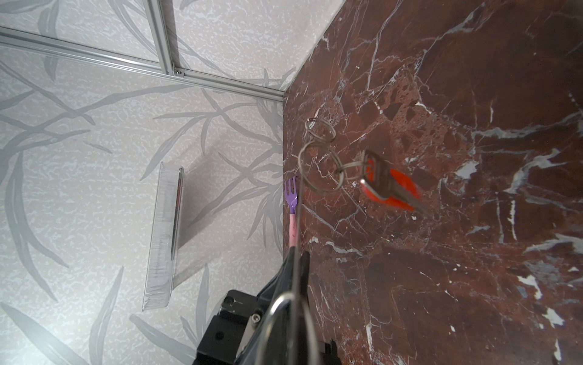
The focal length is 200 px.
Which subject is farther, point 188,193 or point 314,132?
point 188,193

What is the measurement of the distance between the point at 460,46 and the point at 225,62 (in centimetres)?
62.0

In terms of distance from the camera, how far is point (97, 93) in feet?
2.031

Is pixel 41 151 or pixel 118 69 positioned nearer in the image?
pixel 41 151

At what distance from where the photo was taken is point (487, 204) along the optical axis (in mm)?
198

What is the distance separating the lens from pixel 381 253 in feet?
1.025

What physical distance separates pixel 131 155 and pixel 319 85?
0.592m

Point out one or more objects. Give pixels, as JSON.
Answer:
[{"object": "keys", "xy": [383, 182]}]

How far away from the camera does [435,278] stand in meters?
0.239

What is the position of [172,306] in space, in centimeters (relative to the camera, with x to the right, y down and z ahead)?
(-34.1, 35.1, 62.9)

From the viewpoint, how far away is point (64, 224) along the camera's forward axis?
561mm

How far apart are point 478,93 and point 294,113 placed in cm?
49.7

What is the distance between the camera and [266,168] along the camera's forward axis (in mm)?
780

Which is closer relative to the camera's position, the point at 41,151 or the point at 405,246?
the point at 405,246

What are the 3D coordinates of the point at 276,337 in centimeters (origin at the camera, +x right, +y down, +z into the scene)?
(-0.2, 4.7, 6.8)

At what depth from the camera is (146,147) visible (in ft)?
2.131

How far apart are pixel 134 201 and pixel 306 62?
0.641 m

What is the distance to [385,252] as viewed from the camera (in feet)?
1.006
